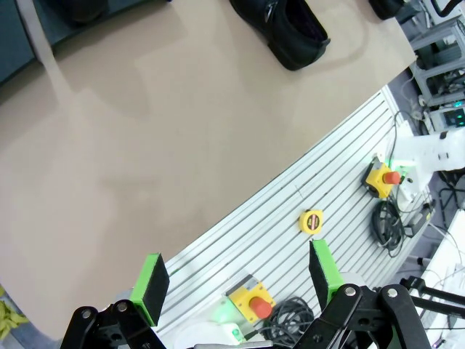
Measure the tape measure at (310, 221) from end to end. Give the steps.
Real size ≈ 5.9 cm
Endpoints: (310, 210), (310, 234)
Size in the image = 234 − 210 = 24 px
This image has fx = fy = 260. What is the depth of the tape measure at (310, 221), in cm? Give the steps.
Distance from the camera = focal length × real size ÷ size in the image = 260 × 5.9 ÷ 24 = 63.9 cm
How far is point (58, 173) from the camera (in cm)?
33.3
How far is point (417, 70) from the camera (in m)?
1.887
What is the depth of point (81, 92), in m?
0.346
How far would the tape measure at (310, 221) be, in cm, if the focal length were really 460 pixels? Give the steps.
Distance from the camera = focal length × real size ÷ size in the image = 460 × 5.9 ÷ 24 = 113.1 cm
